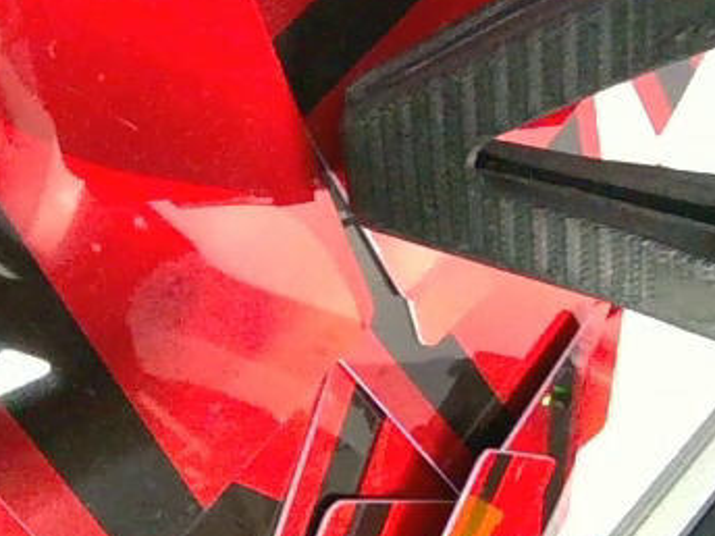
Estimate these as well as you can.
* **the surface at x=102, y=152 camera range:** 3.5 in
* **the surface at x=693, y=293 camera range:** 4.1 in
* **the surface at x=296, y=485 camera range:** 5.1 in
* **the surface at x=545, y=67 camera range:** 3.8 in
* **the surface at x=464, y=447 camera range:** 6.4 in
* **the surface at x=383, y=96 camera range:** 4.1 in
